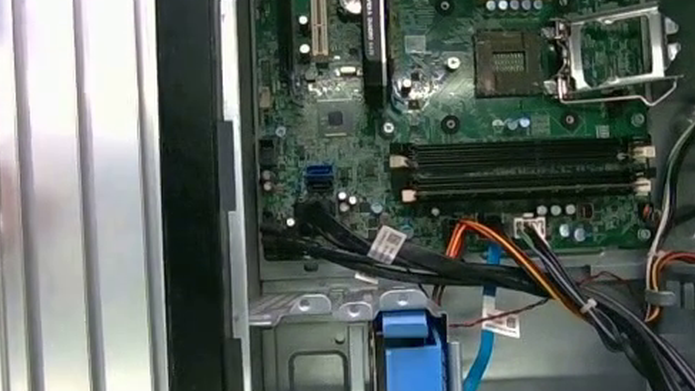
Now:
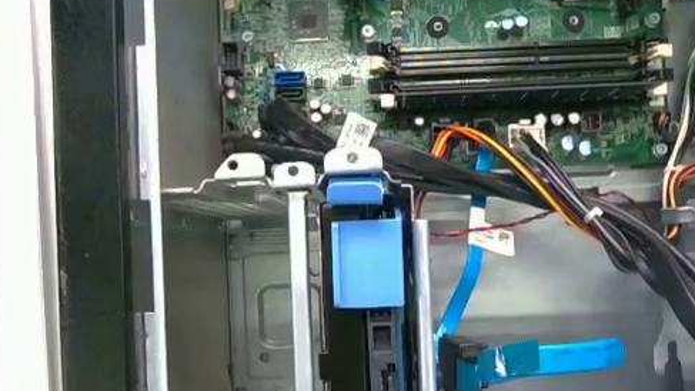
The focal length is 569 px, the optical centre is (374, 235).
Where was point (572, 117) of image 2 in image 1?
[569, 209]
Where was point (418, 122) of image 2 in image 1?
[434, 212]
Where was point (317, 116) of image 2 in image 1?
[344, 206]
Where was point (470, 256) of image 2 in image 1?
[483, 340]
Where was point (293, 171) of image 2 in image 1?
[353, 309]
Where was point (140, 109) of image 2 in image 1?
[232, 263]
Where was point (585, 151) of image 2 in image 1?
[580, 238]
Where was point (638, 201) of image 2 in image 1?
[625, 279]
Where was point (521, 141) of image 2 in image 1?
[525, 234]
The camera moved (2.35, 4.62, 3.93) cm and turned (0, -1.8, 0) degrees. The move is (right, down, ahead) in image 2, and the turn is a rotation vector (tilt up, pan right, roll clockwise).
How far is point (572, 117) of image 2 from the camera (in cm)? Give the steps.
In image 1: (569, 209)
Lens distortion: small
With the camera's turn undone = (569, 209) rotated by (0, 1.8, 0) degrees = (589, 209)
Disparity in y = 209 - 117 = 92 px
Pixels from centre = 209 - 235 = -26 px
Depth = (focal length * move down - pixels from centre * move ahead) / disparity = (569 * 4.62 - (-26) * 3.93) / 92 = (2628.78 - (-102.18)) / 92 = 2730.96 / 92 = 29.7 cm
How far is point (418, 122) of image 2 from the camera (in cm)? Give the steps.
In image 1: (434, 212)
Lens distortion: small
With the camera's turn undone = (434, 212) rotated by (0, 1.8, 0) degrees = (452, 212)
Disparity in y = 212 - 122 = 90 px
Pixels from centre = 212 - 235 = -23 px
Depth = (focal length * move down - pixels from centre * move ahead) / disparity = (569 * 4.62 - (-23) * 3.93) / 90 = (2628.78 - (-90.39)) / 90 = 2719.17 / 90 = 30.2 cm
